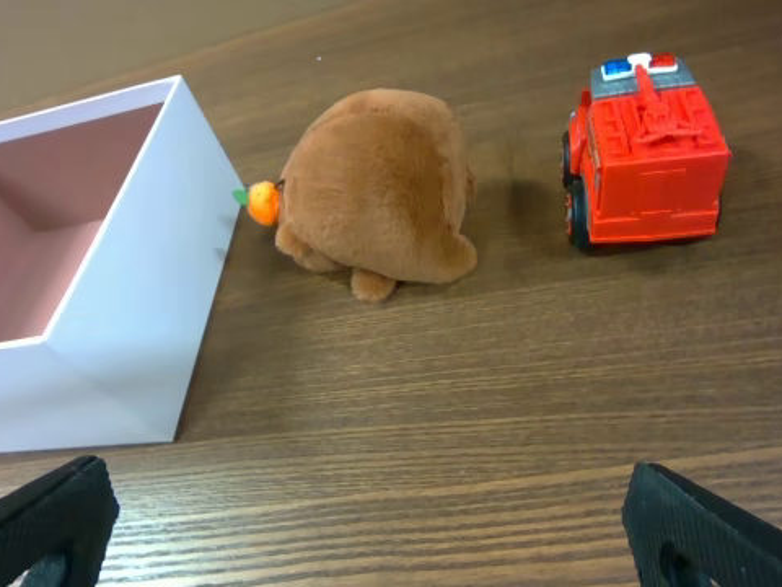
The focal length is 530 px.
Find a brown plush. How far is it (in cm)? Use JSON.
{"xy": [382, 193], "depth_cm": 23.6}
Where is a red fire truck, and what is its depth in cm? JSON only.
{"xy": [647, 154], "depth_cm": 20.5}
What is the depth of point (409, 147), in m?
0.235
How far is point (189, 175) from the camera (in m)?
0.305
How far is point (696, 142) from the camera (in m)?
0.202
